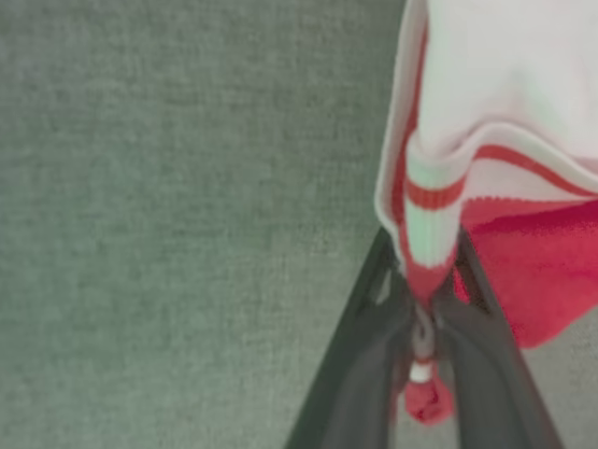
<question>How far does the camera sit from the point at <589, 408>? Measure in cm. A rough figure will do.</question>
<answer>17 centimeters.</answer>
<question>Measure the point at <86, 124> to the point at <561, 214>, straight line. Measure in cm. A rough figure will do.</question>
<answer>10 centimeters.</answer>
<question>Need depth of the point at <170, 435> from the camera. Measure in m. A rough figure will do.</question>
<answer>0.15 meters.</answer>
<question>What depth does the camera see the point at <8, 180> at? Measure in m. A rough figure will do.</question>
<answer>0.11 meters.</answer>
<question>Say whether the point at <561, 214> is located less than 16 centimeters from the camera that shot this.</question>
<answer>Yes.</answer>
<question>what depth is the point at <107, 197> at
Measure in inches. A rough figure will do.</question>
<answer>5 inches.</answer>
